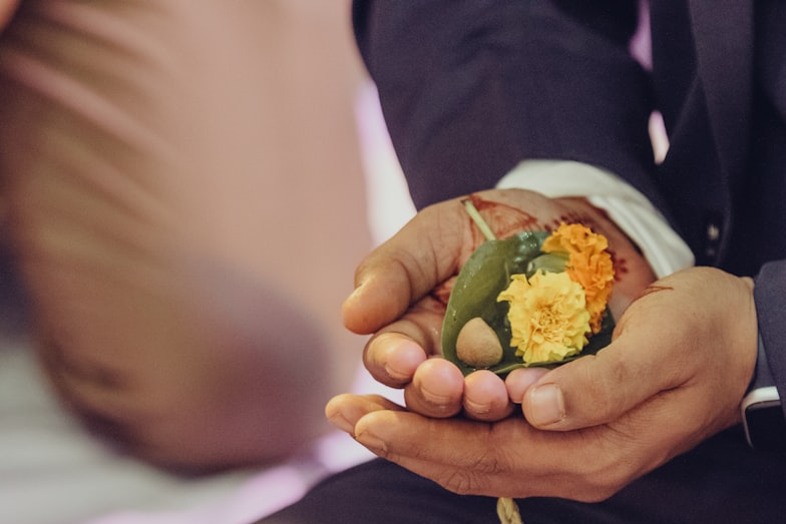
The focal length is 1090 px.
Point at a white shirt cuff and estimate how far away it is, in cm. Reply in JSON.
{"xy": [608, 200], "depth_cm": 45.8}
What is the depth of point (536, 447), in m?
0.358
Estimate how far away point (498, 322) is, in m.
0.364
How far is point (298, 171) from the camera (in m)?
0.630
